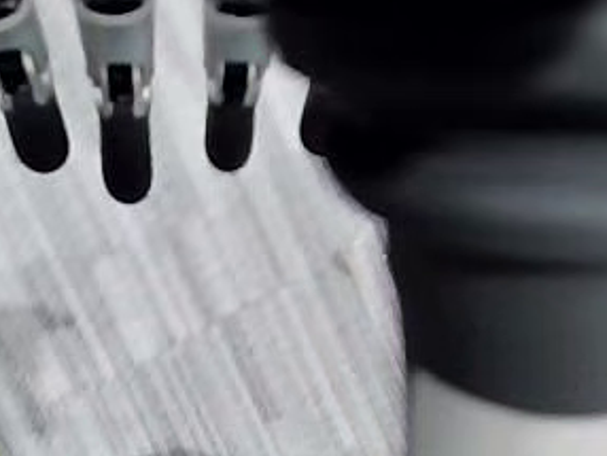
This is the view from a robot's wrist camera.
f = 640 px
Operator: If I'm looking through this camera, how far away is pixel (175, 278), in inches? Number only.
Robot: 24.3
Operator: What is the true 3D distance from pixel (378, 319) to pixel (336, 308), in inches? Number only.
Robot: 2.4
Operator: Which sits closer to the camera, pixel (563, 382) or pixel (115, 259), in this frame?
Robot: pixel (563, 382)
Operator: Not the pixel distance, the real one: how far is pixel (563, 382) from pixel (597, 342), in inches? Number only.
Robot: 0.2
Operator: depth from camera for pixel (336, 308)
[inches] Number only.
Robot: 28.3
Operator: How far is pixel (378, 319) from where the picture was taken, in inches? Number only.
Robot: 29.5
